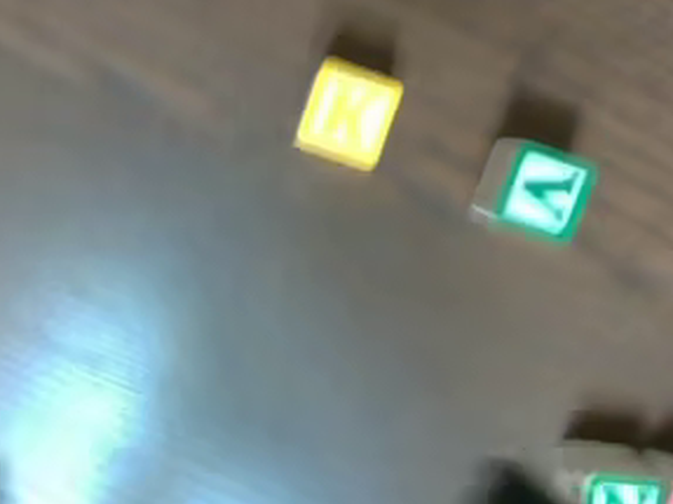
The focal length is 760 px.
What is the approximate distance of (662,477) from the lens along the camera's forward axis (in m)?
0.32

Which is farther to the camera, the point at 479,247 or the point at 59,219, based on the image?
the point at 479,247

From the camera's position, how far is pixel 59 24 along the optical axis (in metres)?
0.28

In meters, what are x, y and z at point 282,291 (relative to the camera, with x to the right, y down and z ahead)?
(-0.023, 0.016, 0.313)

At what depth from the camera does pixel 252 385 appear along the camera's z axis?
31.8cm

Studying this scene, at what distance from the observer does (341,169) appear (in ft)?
1.01

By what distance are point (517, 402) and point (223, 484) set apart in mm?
128

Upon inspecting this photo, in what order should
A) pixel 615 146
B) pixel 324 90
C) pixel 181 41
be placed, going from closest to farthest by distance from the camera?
1. pixel 324 90
2. pixel 181 41
3. pixel 615 146

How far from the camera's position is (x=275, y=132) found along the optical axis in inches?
11.86

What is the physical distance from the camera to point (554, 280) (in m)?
0.32

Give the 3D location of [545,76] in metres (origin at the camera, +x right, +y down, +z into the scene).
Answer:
(0.080, -0.069, 0.309)

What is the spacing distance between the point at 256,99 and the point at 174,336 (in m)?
0.10

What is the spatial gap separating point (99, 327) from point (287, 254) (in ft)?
0.27

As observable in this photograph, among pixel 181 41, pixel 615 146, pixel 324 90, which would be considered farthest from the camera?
pixel 615 146

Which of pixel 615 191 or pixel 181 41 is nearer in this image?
pixel 181 41

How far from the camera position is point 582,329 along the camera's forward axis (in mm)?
329

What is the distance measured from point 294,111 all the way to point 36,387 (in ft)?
0.52

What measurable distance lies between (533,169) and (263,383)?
13.5cm

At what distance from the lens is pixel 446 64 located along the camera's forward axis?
304 millimetres

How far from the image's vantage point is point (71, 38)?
28.6 centimetres

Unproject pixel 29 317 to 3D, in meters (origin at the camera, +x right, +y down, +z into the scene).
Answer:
(-0.128, 0.027, 0.303)

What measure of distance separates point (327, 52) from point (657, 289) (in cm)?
16.5
